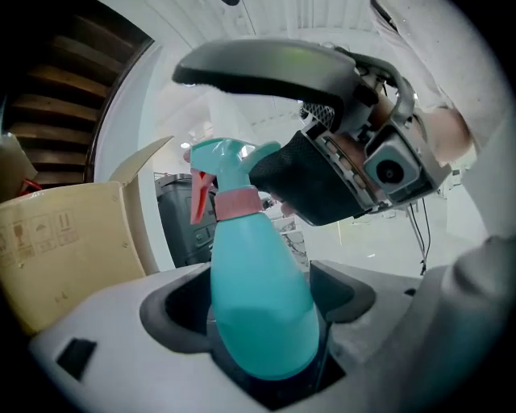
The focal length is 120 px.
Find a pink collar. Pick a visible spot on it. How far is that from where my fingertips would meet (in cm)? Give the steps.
Where the fingertips would meet: pixel (268, 259), depth ≈ 11.0 cm
Pink collar: pixel (235, 202), depth ≈ 7.3 cm
Ahead = object depth − fingertip depth = 7.3 − 11.0 = -3.7 cm
Right of the fingertips ≈ -2.3 cm
Down from the fingertips ≈ -5.4 cm
Distance = √(ahead² + right² + down²) = √((-3.7)² + (-2.3)² + (-5.4)²) = 6.9 cm
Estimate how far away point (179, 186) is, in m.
0.793
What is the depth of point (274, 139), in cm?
353.1
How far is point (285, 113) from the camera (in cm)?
244.6
